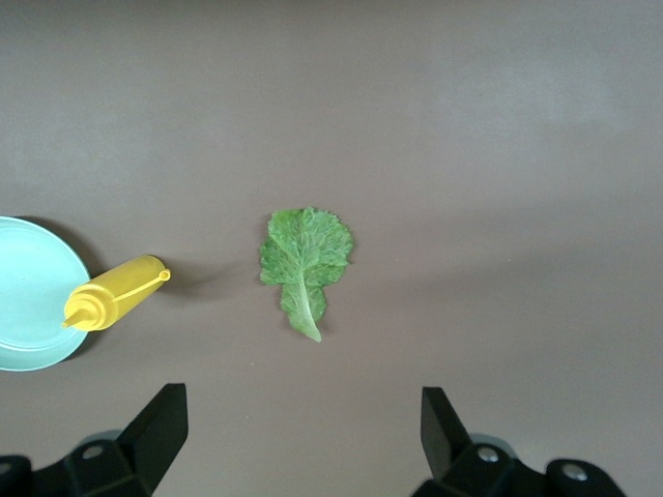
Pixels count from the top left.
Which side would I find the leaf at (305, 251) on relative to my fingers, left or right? Left.
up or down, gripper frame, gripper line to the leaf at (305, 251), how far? Up 1.9 centimetres.
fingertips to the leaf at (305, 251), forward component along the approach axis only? Roughly 34.8 centimetres.
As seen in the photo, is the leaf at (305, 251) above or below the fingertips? Above.
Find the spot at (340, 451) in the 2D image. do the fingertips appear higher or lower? Higher.
